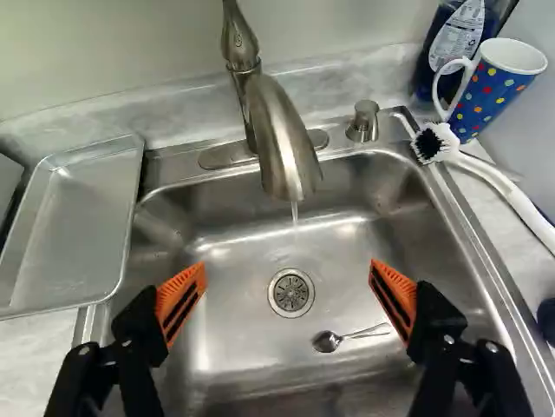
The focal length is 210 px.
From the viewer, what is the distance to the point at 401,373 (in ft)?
1.245

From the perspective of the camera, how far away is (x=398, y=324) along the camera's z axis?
13.4cm

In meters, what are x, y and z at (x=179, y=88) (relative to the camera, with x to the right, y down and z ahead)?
(-0.192, -0.232, 0.371)

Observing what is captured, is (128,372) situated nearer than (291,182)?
Yes

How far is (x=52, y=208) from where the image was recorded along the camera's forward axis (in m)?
0.385

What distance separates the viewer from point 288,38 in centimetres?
34.6

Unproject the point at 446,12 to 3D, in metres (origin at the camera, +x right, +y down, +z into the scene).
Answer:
(0.241, -0.306, 0.297)

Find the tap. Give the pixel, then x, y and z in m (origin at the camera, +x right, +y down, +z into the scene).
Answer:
(286, 148), at (0.001, -0.053, 0.159)

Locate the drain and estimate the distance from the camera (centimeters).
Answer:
(290, 293), 50.1 centimeters

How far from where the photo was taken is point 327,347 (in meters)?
0.439

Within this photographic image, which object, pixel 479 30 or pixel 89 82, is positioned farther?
pixel 89 82

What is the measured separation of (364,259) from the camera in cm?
50.9

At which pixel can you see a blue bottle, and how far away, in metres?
(455, 43), 0.313 metres

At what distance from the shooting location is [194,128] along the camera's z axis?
0.428 m

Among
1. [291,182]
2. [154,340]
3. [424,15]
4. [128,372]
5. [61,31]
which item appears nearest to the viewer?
[128,372]

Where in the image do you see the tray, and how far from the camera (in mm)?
[78,230], 355 mm

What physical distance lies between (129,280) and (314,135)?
0.414m

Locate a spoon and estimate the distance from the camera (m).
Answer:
(325, 341), 0.445 m

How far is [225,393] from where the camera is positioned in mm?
404

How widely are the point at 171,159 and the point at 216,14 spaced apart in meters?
0.256

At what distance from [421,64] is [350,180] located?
23.8 cm

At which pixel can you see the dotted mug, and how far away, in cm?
(494, 95), 29.0 cm

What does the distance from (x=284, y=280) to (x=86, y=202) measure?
434 millimetres
